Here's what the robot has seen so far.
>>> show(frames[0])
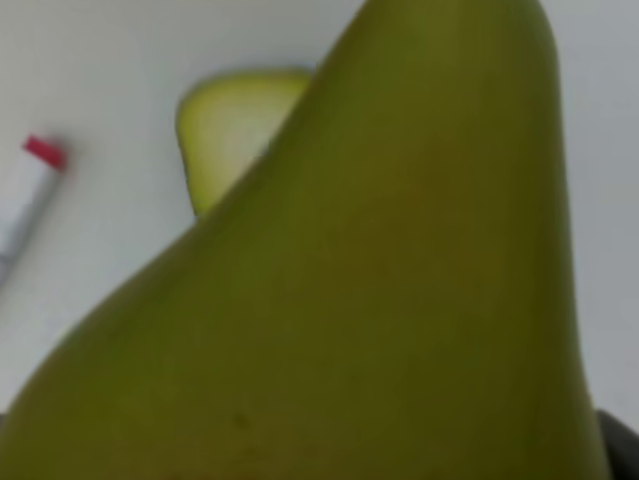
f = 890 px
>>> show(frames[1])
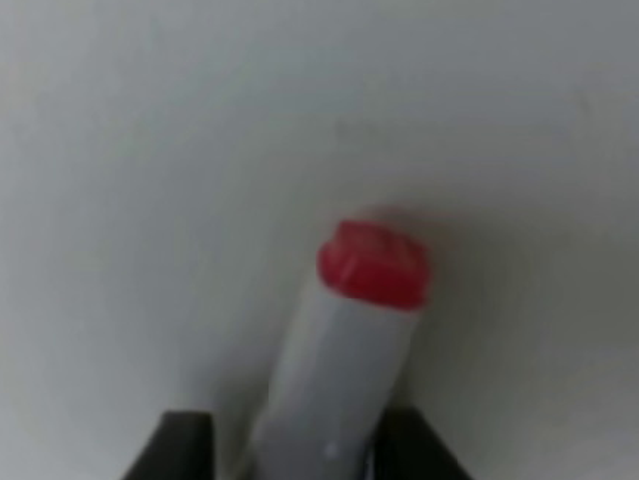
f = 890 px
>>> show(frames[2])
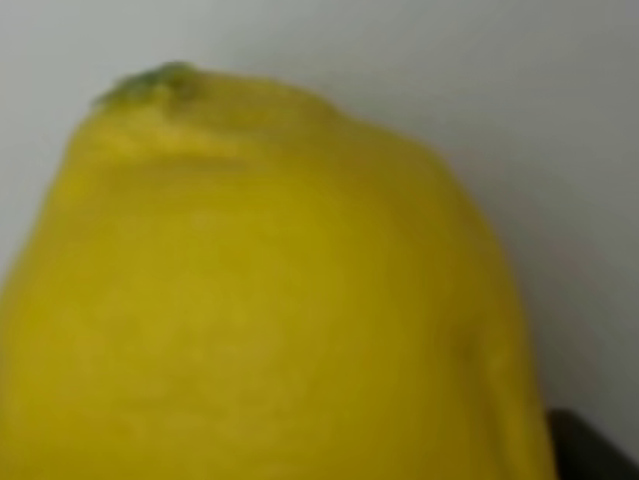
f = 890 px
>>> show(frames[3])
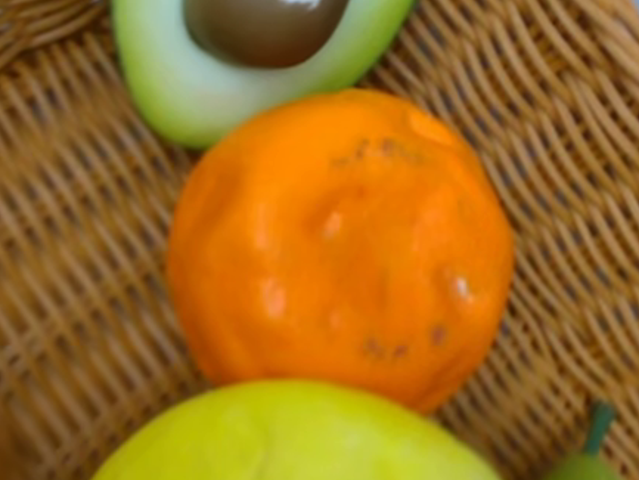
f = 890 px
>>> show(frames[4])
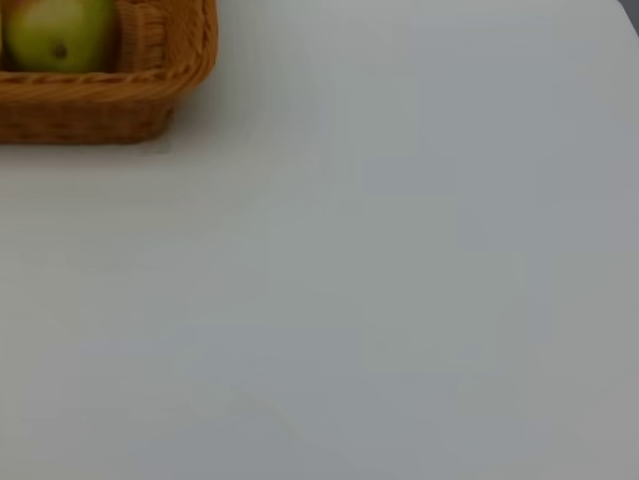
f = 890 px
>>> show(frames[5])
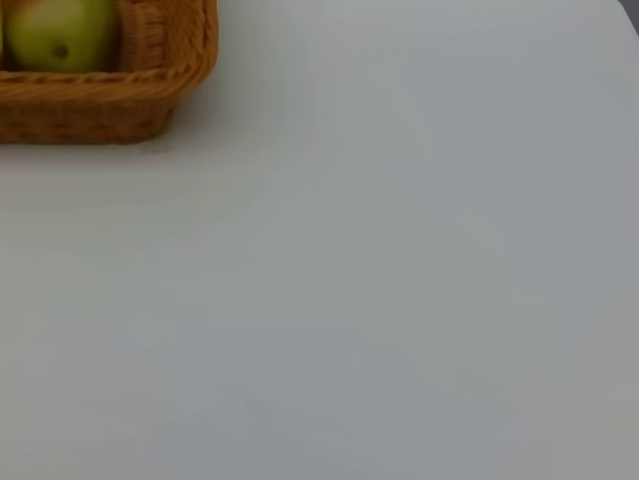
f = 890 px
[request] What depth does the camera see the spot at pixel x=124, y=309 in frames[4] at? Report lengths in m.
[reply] 0.462 m.
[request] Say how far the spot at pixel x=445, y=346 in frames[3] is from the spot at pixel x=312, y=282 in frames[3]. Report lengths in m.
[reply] 0.031 m.
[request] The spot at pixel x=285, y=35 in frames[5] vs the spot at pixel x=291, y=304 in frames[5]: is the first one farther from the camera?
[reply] Yes.
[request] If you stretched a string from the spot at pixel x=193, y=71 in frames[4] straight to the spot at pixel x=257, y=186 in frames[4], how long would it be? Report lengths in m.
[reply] 0.077 m.
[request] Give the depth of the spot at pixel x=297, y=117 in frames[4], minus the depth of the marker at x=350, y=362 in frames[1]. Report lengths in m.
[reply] 0.480 m.
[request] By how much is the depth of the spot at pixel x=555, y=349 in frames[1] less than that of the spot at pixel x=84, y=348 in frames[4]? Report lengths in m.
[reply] 0.327 m.
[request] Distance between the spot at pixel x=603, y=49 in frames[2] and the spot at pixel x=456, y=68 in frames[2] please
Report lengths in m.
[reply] 0.020 m.
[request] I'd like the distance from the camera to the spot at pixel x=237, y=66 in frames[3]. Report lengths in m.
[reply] 0.209 m.
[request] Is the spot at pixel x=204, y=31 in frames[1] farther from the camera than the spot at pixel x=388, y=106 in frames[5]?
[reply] No.
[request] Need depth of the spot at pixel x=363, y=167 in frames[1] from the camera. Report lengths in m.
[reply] 0.109 m.
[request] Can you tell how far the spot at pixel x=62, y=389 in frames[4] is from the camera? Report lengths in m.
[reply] 0.427 m.
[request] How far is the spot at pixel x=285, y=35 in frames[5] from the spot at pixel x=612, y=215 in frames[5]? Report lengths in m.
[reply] 0.256 m.
